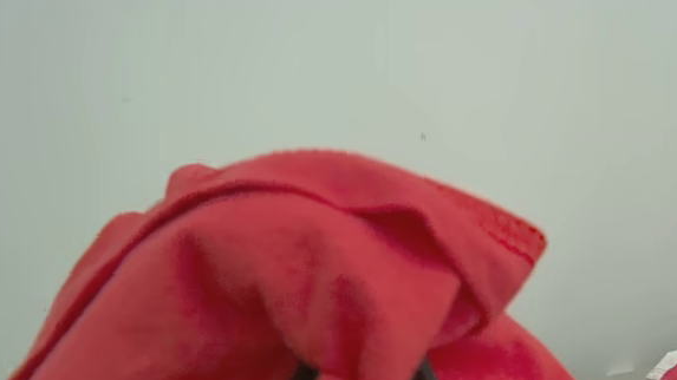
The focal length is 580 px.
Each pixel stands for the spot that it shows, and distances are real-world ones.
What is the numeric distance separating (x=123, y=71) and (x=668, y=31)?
787mm

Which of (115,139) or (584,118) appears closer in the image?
(115,139)

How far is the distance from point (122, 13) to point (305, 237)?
0.57 meters

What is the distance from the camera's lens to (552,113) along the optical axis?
859 mm

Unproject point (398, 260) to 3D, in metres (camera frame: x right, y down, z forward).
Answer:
(0.010, 0.012, 0.094)

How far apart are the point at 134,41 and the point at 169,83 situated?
5.0 cm

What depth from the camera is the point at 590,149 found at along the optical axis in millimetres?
907

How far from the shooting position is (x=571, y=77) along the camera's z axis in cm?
85.6

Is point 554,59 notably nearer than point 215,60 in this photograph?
No

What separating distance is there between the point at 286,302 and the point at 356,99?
2.119 ft

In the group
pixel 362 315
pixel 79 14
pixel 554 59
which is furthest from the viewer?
pixel 554 59

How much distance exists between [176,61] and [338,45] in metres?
0.18

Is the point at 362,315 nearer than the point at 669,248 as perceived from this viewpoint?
Yes

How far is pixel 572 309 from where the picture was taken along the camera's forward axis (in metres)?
0.98

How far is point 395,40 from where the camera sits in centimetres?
72.5

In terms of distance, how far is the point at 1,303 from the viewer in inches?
23.24

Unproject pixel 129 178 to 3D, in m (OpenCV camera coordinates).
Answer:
(-0.220, -0.010, 0.623)

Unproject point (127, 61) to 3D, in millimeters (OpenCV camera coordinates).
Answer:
(-207, -123, 601)

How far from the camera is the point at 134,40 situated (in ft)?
1.97

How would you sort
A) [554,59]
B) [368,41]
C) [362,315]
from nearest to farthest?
[362,315]
[368,41]
[554,59]

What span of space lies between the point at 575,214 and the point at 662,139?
7.97 inches

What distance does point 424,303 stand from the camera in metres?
0.09

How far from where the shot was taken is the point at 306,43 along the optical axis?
0.68 meters
